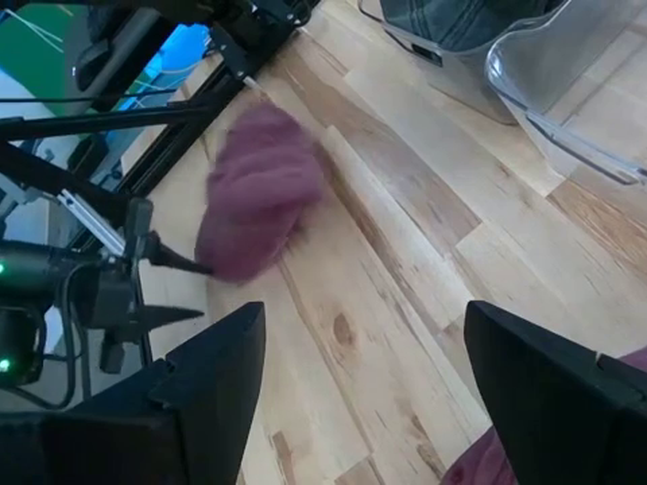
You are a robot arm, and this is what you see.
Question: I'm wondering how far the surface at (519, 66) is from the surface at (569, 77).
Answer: Around 2.9 inches, point to point.

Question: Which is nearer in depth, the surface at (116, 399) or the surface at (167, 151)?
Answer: The surface at (116, 399), it seems.

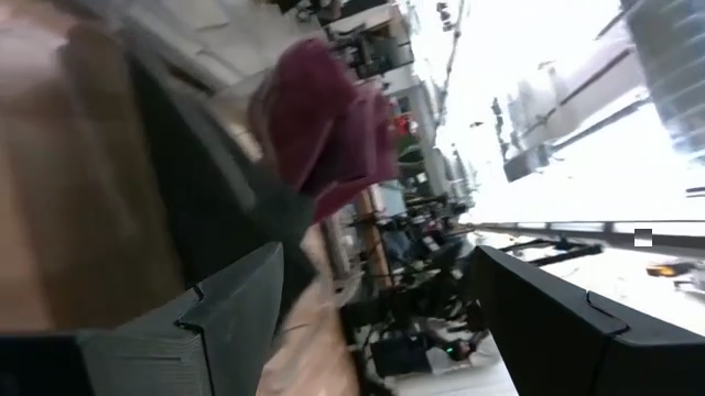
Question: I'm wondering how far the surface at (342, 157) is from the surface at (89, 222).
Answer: Around 8.0 inches, point to point.

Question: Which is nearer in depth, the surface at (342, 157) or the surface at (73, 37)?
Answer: The surface at (73, 37), it seems.

